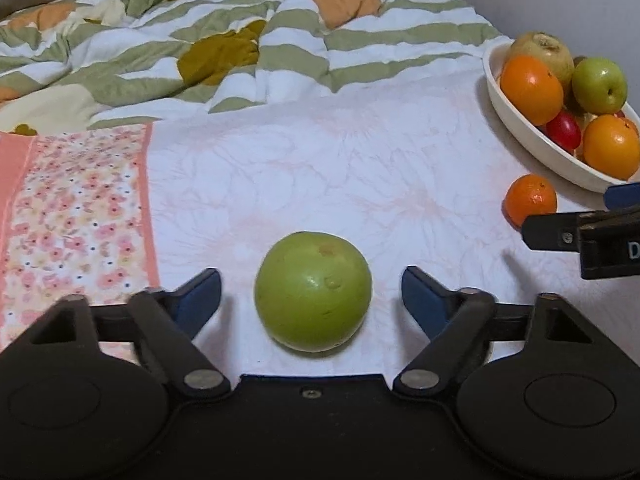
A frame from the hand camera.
Input: Which is farther away in this picture, the green round fruit at (312,293) or the mandarin at (531,200)?
Output: My answer is the mandarin.
Input: width check, the green round fruit at (312,293) vs 4.4 inches: is it wider
Output: no
Input: Determine the distance from the green round fruit at (312,293) to the rumpled striped quilt at (214,35). (Unit: inches)
Output: I get 26.7 inches.
Input: Depth of the rumpled striped quilt at (214,35) from the viewer? (Unit: inches)
Output: Maybe 26.8 inches.
